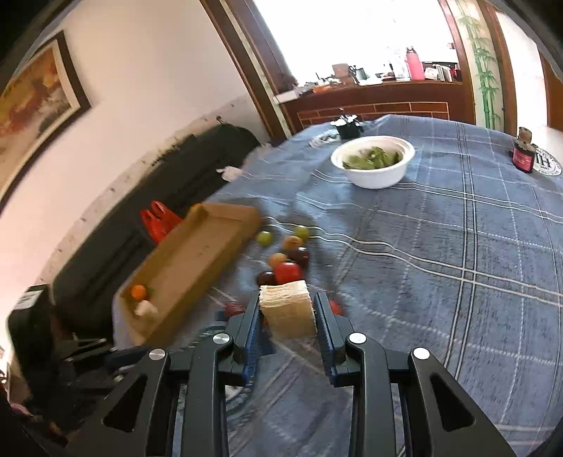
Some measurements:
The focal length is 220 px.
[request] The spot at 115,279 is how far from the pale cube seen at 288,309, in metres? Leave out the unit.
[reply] 1.368
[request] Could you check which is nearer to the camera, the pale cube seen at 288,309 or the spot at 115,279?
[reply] pale cube seen at 288,309
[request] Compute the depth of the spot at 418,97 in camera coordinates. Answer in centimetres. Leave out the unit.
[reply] 73.4
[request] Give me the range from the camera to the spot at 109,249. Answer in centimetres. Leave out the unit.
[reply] 98.1
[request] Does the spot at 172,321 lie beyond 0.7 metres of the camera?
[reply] no
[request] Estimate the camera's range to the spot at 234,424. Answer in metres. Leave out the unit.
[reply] 0.158
